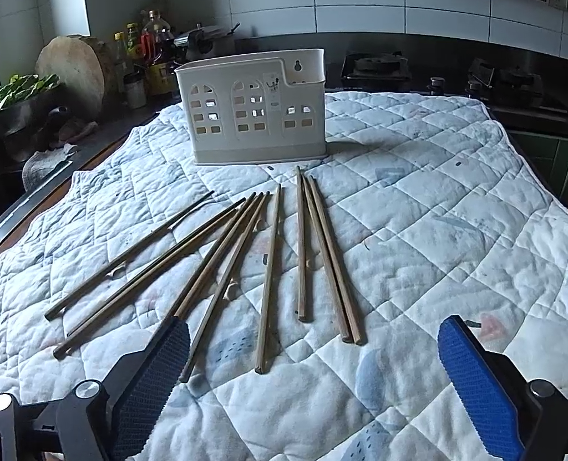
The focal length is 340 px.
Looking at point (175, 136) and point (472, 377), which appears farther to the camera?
point (175, 136)

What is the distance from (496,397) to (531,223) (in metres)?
0.322

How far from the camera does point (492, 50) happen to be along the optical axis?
958 millimetres

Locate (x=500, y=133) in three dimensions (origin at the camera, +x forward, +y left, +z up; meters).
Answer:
(0.478, -0.363, 0.165)

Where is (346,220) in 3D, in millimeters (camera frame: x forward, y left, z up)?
(341, -63, 10)

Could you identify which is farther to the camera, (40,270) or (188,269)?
(40,270)

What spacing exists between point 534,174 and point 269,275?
39.3cm

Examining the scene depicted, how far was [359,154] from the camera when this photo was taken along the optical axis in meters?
0.459

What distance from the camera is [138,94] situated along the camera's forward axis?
92.5 centimetres

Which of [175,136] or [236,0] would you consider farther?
[236,0]

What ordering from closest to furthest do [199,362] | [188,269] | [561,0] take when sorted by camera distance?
[199,362]
[188,269]
[561,0]

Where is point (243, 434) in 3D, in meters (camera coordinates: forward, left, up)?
(0.179, 0.026, -0.122)

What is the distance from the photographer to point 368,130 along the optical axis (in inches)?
20.71

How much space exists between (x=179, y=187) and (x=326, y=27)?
1.006 metres

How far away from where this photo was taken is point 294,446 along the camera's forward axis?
170 millimetres

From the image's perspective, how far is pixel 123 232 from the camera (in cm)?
36.7

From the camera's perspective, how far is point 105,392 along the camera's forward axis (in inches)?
2.67

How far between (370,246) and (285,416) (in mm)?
173

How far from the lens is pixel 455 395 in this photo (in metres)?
0.179

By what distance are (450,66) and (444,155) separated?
873mm

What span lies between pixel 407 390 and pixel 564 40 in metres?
1.462

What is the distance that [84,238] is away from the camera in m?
0.370

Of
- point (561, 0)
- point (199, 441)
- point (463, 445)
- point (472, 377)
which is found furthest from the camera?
point (561, 0)
